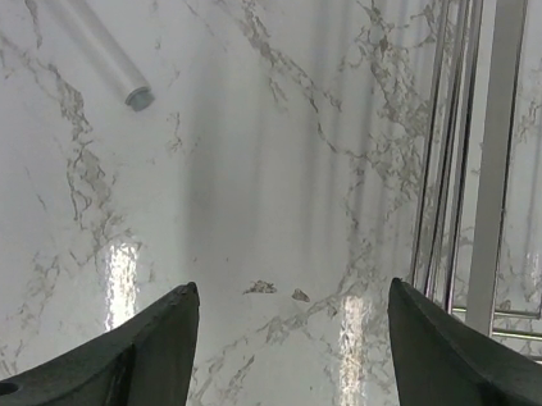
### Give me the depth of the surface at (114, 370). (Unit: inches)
Maybe 3.3in.

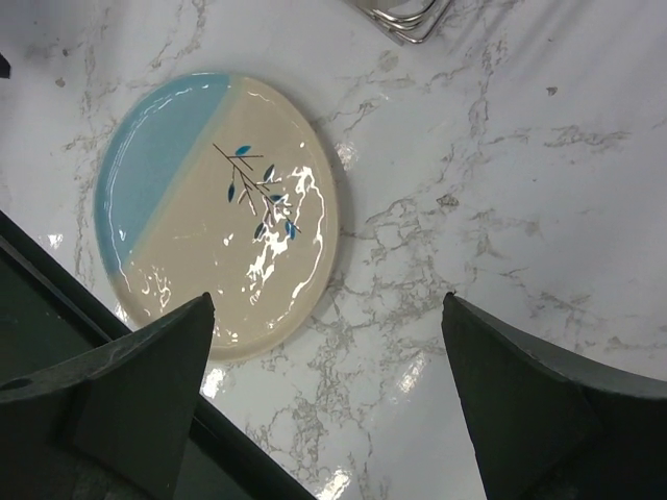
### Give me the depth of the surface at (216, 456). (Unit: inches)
Maybe 12.8in.

